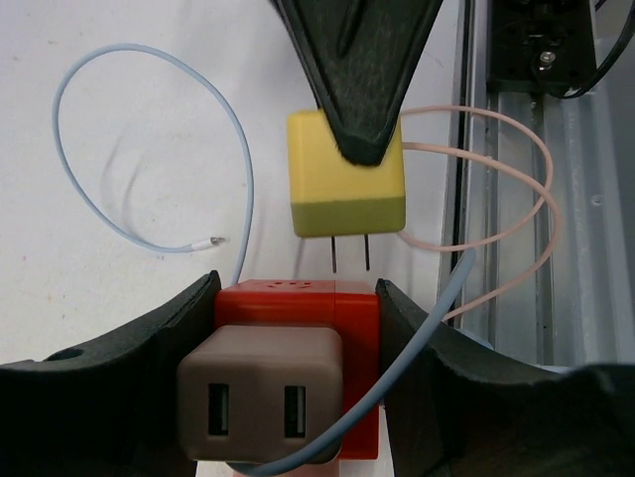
- The surface at column 456, row 309 closer than the surface at column 301, row 301? Format: JSON
- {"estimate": false}
- Give the depth of the surface at column 362, row 308 relative to the camera. Measure in inches. Format: JSON
- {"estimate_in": 5.2}
- Kindly provide the distance between the surface at column 456, row 309 and the surface at column 50, row 125. Measure in inches. Format: JSON
- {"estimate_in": 13.7}
